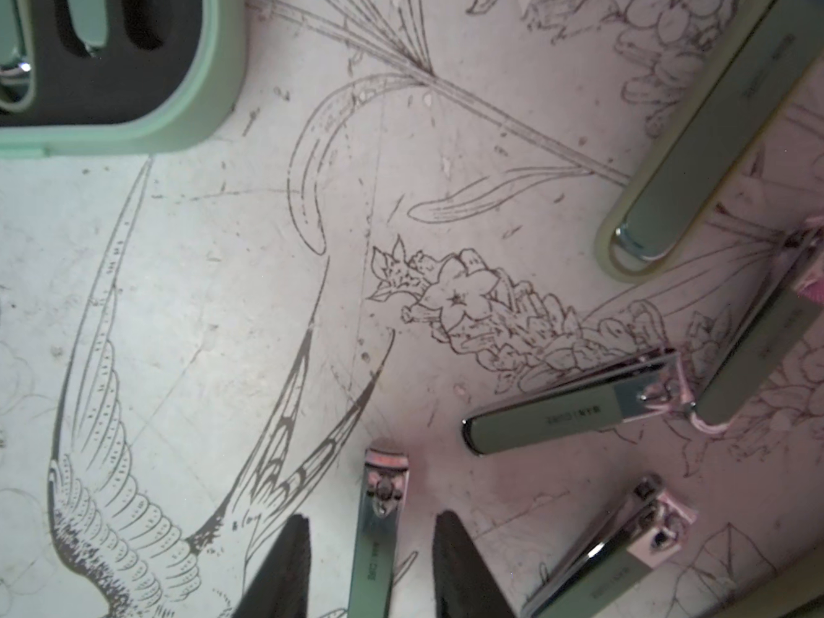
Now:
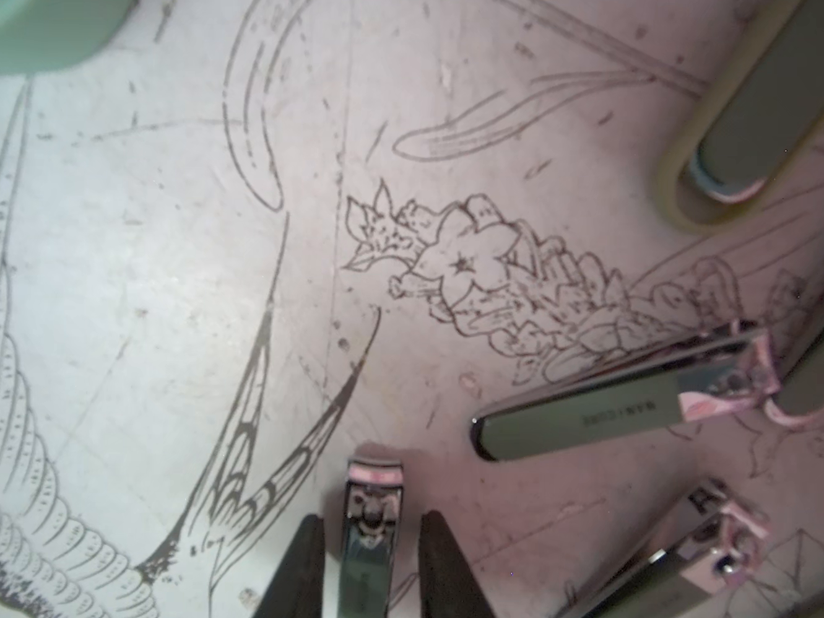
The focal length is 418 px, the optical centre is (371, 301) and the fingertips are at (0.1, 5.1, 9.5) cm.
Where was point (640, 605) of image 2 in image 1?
[597, 580]
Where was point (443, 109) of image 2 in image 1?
[444, 188]
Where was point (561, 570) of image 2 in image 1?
[536, 553]
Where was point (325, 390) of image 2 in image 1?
[349, 393]
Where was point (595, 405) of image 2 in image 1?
[556, 408]
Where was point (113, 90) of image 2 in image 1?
[210, 166]
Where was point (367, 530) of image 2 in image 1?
[380, 503]
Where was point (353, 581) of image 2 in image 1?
[366, 550]
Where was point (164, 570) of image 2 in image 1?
[209, 542]
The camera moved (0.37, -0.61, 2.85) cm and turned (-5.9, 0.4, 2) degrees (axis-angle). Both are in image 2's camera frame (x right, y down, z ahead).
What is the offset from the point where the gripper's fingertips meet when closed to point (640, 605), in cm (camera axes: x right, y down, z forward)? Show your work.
In image 1: (597, 580)
Lens distortion: small
Without the rotation = (597, 580) rotated by (5.9, -0.4, -2) degrees = (588, 513)
Disparity in y = 513 - 605 = -92 px
Pixels from centre = 513 - 301 = 212 px
Depth = (focal length * move down - pixels from centre * move ahead) / disparity = (418 * (-0.61) - 212 * 2.85) / (-92) = (-254.98 - 604.2) / (-92) = -859.18 / (-92) = 9.3 cm
Right of the camera: about 6.0 cm
Down from the camera: about 6.4 cm
From the fingertips = (right, down, depth) - fingertips = (6.0, 6.4, 9.3) - (0.1, 5.1, 9.5) = (5.9, 1.3, -0.2) cm
Between the fingers? no
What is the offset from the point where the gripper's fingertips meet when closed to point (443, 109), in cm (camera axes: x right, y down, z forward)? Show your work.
In image 1: (444, 188)
Lens distortion: small
Without the rotation = (444, 188) rotated by (5.9, -0.4, -2) degrees = (439, 138)
Disparity in y = 138 - 109 = 29 px
Pixels from centre = 138 - 301 = -163 px
Depth = (focal length * move down - pixels from centre * move ahead) / disparity = (418 * (-0.61) - (-163) * 2.85) / 29 = (-254.98 - (-464.55)) / 29 = 209.57 / 29 = 7.2 cm
Right of the camera: about 1.3 cm
Down from the camera: about -3.1 cm
From the fingertips = (right, down, depth) - fingertips = (1.3, -3.1, 7.2) - (0.1, 5.1, 9.5) = (1.2, -8.2, -2.3) cm
Between the fingers? no
